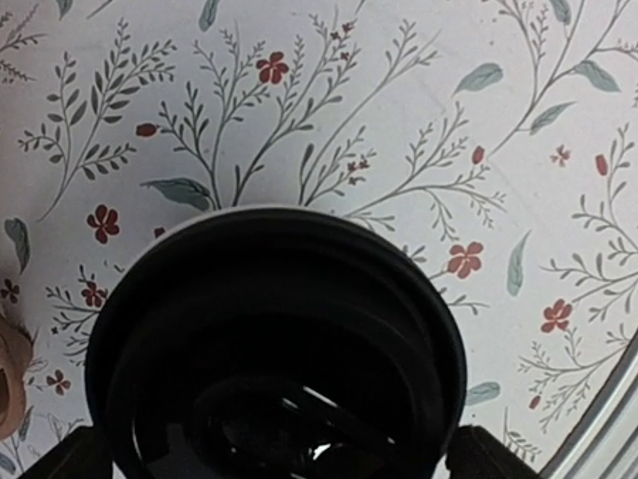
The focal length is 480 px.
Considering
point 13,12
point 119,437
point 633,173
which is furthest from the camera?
point 633,173

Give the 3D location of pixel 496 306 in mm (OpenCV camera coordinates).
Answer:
(87, 33, 225)

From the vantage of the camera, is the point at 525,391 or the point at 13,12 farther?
the point at 525,391

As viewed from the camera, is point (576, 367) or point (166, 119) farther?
point (576, 367)

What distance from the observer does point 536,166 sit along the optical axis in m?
0.21

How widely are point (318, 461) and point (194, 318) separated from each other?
1.59 inches

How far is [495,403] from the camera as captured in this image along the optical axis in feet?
0.77

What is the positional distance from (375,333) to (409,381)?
0.01 metres

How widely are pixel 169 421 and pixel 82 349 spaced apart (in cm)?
15.7

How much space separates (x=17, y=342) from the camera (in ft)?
0.64

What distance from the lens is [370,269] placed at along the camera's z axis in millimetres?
96

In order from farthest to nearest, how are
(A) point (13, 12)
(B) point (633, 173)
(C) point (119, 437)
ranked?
(B) point (633, 173) → (A) point (13, 12) → (C) point (119, 437)

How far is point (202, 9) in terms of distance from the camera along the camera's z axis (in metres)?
0.19

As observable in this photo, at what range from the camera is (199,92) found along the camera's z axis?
20.0 centimetres

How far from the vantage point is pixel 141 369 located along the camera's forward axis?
8.6cm

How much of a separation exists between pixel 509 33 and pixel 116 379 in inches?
8.33

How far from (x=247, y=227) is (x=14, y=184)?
0.570 ft

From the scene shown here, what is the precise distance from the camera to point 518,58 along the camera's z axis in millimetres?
203

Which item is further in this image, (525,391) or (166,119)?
(525,391)

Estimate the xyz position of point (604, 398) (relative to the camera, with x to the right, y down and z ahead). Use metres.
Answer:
(0.167, 0.094, 0.240)

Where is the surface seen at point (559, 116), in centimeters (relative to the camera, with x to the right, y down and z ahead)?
(11.7, -5.7, 20.9)

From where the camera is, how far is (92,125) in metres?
0.20
